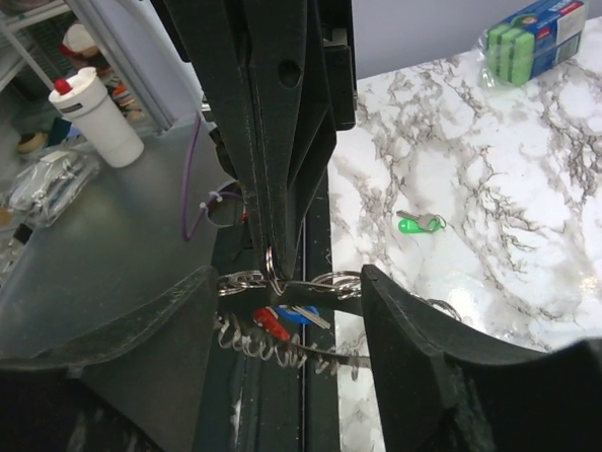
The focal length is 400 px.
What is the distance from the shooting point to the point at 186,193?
2.134 feet

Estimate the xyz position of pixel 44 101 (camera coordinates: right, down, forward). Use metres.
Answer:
(-1.739, -0.839, 2.662)

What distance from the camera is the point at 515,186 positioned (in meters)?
0.471

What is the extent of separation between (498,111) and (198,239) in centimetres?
46.7

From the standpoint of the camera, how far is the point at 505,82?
23.30 inches

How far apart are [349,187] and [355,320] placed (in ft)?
0.654

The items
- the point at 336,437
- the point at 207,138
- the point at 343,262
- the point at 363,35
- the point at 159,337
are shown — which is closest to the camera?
the point at 159,337

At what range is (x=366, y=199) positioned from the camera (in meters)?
0.530

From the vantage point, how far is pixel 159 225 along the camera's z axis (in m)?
0.621

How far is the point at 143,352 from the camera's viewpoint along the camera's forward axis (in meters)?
0.080

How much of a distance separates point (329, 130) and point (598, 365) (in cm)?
17.0

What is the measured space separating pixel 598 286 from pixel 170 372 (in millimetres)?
418

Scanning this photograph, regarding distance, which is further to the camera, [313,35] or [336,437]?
[336,437]

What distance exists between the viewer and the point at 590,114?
507 millimetres

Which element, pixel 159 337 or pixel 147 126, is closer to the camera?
pixel 159 337

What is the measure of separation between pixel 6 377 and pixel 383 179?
52.5 centimetres

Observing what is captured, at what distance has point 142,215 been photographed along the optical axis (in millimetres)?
648

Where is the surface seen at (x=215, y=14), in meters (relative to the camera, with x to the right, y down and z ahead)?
(-0.028, -0.070, 0.129)

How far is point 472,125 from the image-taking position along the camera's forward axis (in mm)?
558

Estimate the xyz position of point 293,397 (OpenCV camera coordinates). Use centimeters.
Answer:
(-0.8, 16.8, 39.1)

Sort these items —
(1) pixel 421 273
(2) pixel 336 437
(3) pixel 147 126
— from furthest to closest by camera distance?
1. (3) pixel 147 126
2. (1) pixel 421 273
3. (2) pixel 336 437

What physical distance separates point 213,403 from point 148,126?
609 mm

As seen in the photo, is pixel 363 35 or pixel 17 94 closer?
pixel 363 35
